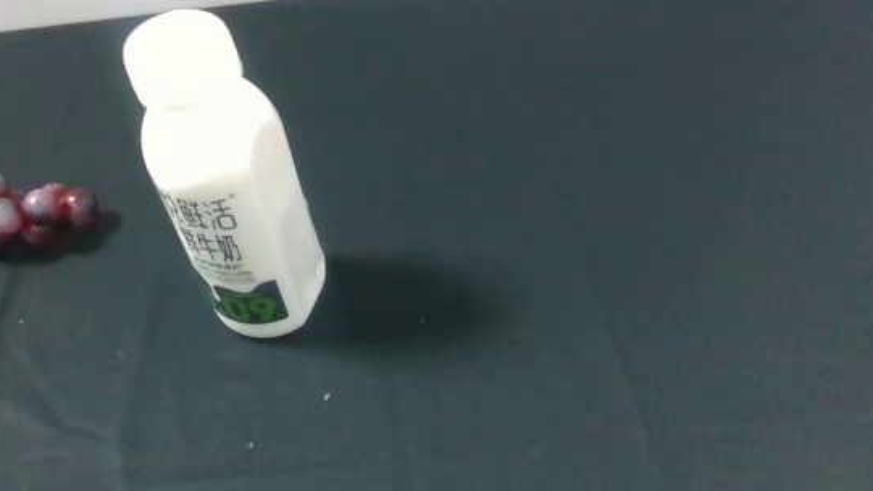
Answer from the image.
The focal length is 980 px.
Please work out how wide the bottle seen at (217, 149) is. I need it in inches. 2.2
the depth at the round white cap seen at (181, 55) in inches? 14.7
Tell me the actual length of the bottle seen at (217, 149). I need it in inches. 6.1
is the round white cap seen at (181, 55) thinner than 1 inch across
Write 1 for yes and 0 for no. 0
